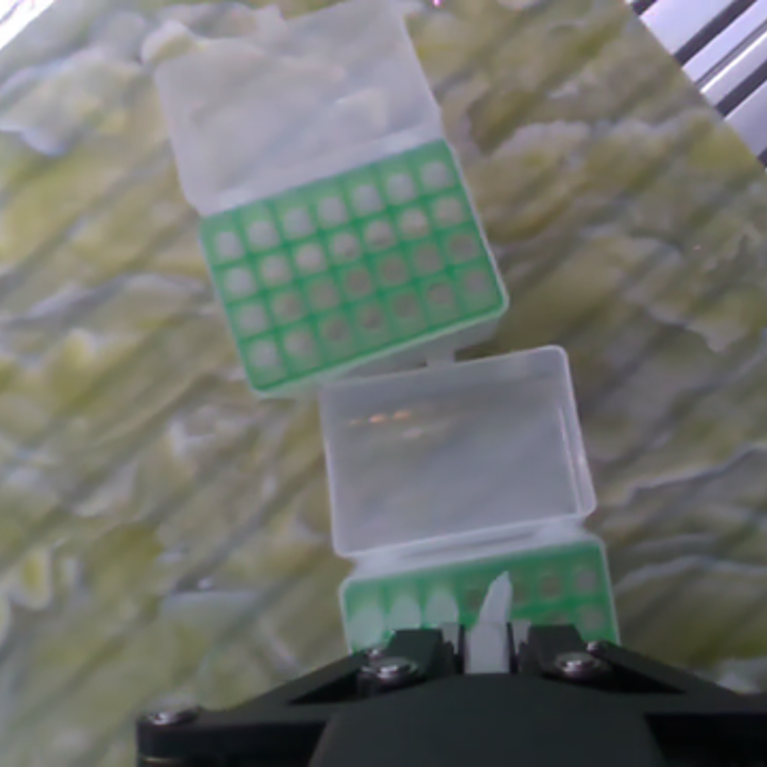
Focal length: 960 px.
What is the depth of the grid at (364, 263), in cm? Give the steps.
Real span: about 12.1 cm
Edges: (224, 310), (477, 226)
Apparent span = sqrt((477 - 224)^2 + (310 - 226)^2) = 267 px
Distance from the camera = focal length * real span / apparent span = 960 * 12.1 / 267 = 43.5 cm
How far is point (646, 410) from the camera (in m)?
0.583
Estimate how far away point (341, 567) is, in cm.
57.5
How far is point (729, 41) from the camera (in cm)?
58.5
